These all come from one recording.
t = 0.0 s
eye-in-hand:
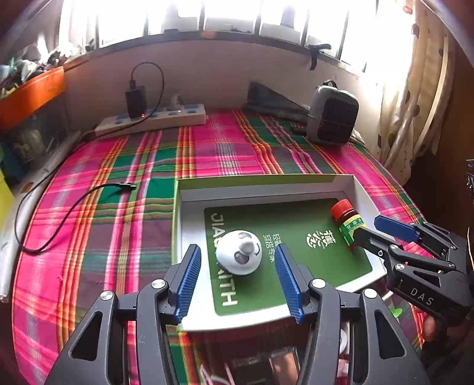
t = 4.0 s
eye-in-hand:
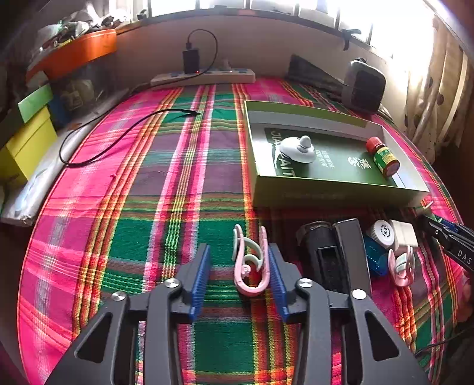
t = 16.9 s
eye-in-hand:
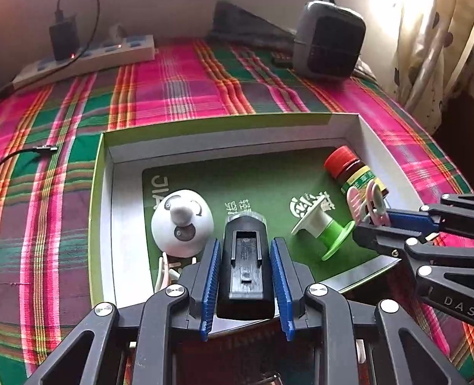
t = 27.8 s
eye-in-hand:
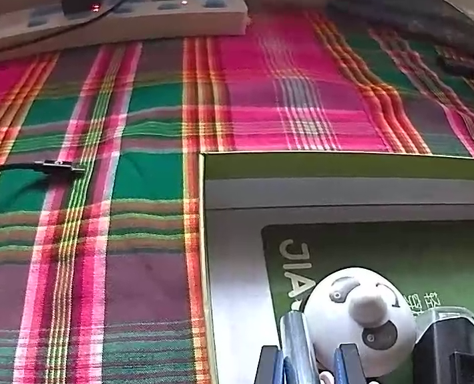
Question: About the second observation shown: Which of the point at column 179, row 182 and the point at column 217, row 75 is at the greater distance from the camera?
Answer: point at column 217, row 75

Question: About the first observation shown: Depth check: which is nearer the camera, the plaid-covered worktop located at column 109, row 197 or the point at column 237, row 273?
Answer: point at column 237, row 273

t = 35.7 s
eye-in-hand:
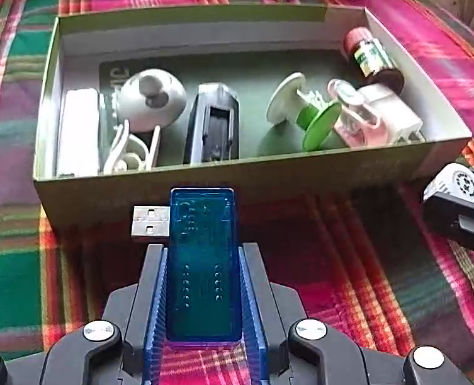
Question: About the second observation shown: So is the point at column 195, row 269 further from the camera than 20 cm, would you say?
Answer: no

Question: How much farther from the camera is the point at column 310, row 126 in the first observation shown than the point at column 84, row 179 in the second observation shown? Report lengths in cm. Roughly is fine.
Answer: 17

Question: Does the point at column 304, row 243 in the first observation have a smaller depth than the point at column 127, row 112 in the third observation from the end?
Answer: yes

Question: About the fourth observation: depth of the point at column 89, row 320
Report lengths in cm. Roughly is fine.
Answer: 15

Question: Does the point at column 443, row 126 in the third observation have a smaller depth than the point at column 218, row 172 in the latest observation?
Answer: no

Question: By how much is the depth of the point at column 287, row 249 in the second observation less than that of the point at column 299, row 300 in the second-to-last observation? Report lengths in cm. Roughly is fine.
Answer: 3

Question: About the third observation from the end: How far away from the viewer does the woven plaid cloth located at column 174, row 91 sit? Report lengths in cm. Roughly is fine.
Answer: 26

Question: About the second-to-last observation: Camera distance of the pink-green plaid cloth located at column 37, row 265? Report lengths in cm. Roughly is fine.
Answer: 17

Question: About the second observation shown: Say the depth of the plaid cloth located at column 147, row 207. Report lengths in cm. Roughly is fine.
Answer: 15

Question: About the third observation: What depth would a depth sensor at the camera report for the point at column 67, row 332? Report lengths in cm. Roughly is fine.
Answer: 10

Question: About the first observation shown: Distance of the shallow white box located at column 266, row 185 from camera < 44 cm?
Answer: yes

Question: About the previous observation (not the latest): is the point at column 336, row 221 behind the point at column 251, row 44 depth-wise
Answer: no

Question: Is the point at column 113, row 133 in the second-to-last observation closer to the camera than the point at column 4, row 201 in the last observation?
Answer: no

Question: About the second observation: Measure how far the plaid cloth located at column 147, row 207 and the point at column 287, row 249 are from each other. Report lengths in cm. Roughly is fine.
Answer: 12

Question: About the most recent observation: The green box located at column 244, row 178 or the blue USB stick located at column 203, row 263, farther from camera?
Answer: green box

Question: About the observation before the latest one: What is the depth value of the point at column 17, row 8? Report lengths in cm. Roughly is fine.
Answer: 40

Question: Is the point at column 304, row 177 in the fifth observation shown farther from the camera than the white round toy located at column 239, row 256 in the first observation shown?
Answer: yes

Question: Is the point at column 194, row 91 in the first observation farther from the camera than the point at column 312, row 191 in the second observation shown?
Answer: yes

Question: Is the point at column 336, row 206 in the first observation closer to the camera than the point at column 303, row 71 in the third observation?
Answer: yes

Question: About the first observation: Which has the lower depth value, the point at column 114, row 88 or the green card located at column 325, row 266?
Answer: green card located at column 325, row 266

